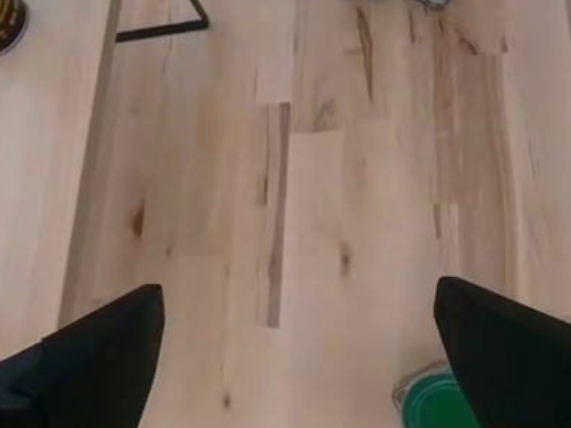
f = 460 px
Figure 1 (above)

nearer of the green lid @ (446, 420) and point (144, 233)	the green lid @ (446, 420)
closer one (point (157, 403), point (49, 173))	point (49, 173)
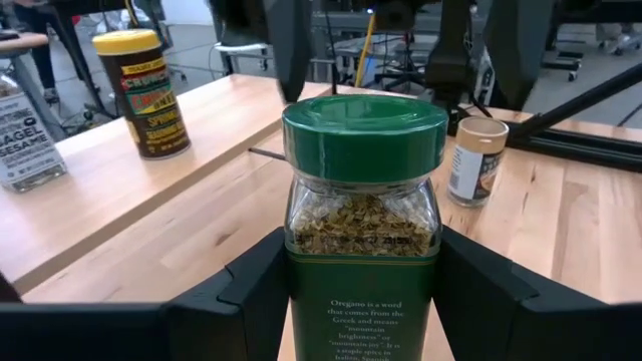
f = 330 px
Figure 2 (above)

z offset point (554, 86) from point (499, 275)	258.3 cm
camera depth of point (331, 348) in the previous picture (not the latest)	35.0 cm
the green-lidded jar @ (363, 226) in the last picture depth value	7.8 cm
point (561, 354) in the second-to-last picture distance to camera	7.2 cm
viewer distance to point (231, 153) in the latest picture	32.3 cm
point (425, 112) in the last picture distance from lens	8.2 cm
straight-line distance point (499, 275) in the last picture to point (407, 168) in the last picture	3.0 cm
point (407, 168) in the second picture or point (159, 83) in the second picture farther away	point (159, 83) in the second picture
